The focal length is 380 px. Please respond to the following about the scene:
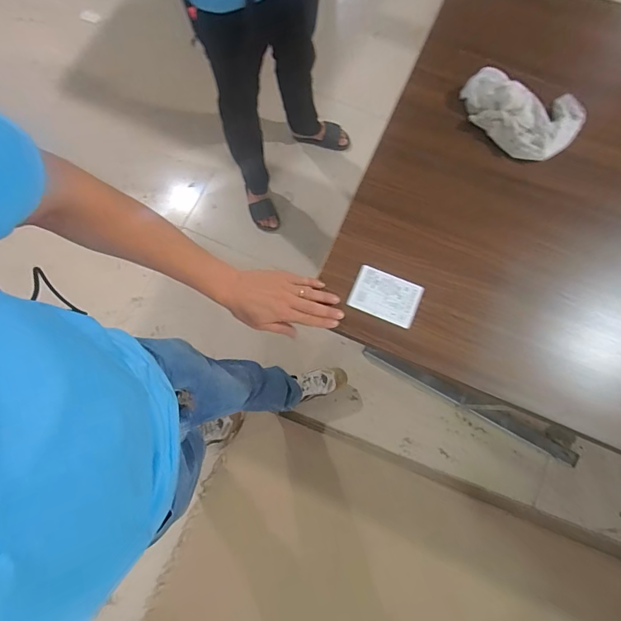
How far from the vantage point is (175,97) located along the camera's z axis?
1.673 meters

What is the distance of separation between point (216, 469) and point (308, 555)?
405 mm

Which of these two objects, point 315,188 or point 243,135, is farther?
point 315,188

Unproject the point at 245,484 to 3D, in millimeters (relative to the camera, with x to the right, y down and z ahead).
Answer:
(-222, 600, 1303)

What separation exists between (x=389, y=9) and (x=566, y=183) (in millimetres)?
1568

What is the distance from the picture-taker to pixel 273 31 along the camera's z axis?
903 mm

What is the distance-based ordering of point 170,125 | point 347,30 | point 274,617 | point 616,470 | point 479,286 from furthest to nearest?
1. point 347,30
2. point 170,125
3. point 616,470
4. point 274,617
5. point 479,286

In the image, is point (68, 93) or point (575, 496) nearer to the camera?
point (575, 496)

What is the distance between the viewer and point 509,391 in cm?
58.5

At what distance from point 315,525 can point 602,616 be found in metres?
0.993

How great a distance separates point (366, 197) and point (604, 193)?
0.410m

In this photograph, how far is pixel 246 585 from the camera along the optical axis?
1173 millimetres

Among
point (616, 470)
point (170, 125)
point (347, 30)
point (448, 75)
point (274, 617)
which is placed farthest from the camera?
point (347, 30)

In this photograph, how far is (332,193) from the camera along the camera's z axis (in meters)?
1.569

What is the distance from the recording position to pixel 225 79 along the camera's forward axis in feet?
3.301

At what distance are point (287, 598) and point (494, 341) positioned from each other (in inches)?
40.01

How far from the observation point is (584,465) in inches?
50.84

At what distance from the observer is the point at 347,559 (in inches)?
44.57

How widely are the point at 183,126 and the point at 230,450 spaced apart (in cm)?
136.8

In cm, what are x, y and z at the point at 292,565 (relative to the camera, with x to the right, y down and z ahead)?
(-5.6, 79.0, 117.2)

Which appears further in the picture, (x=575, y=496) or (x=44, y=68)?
(x=44, y=68)

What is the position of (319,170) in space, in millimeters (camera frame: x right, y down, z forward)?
(36, -585, 1588)

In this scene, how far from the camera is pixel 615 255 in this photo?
0.631 m
